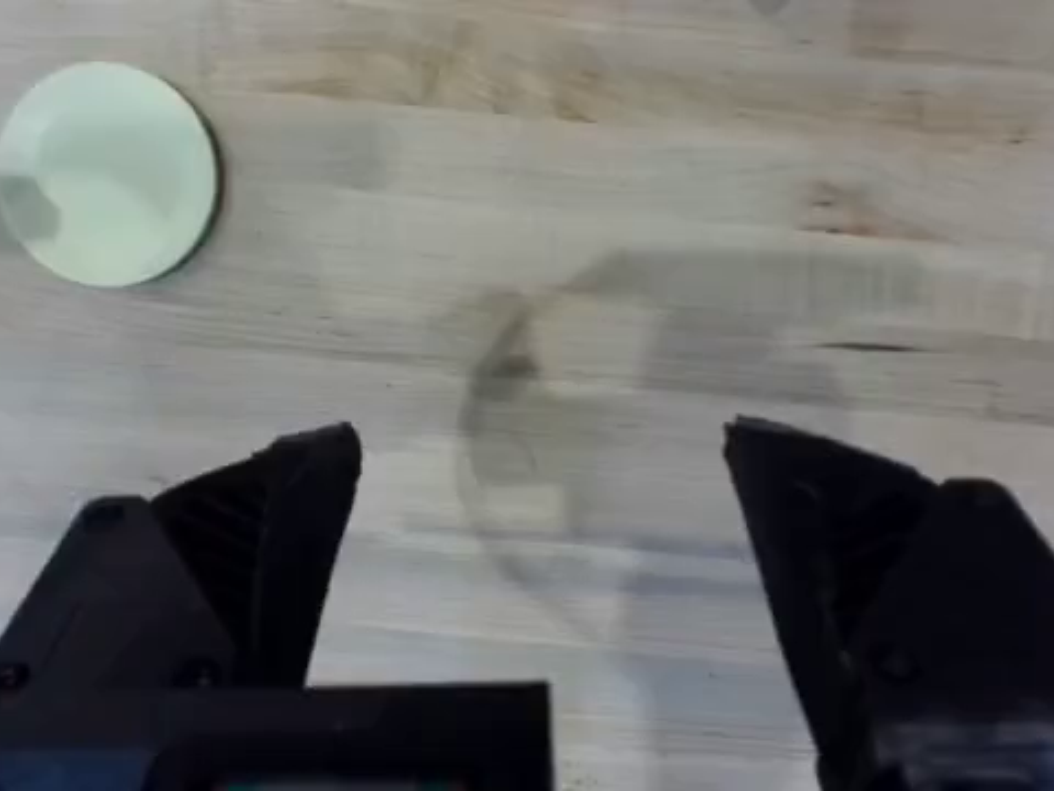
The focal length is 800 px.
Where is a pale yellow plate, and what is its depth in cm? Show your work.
Location: (104, 165)
Opposite edges: (26, 94), (186, 254)
Size in the image = √((186 - 26)² + (254 - 94)²) = 226 px
Actual size ≈ 11.9 cm
Depth = focal length × actual size / size in the image = 800 × 11.9 / 226 = 42.1 cm
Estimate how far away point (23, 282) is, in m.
0.428
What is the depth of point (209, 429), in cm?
43.2
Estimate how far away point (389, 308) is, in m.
0.427
